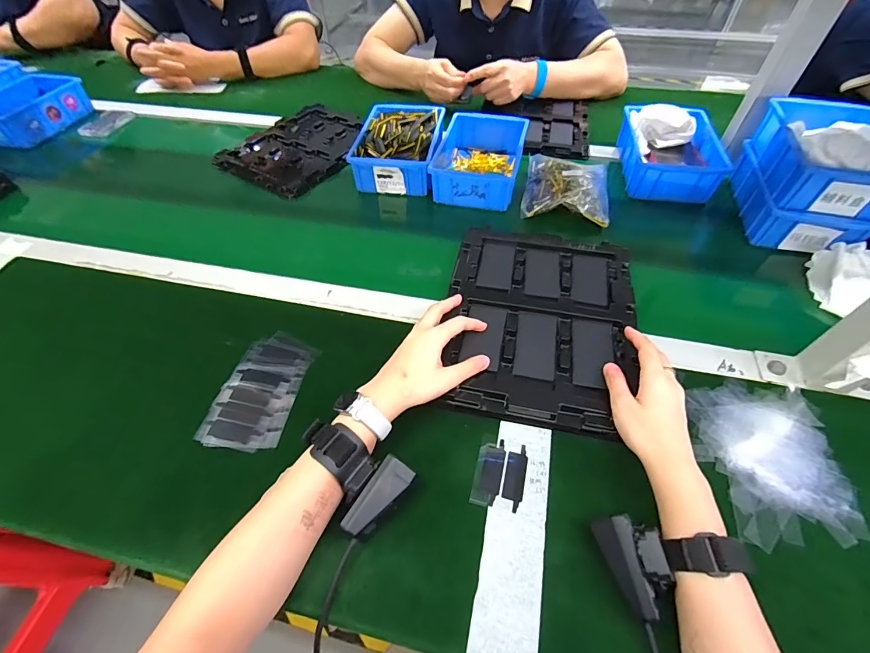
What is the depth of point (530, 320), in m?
0.462
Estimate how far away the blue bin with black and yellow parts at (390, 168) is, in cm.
72.4
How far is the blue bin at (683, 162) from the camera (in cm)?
68.0
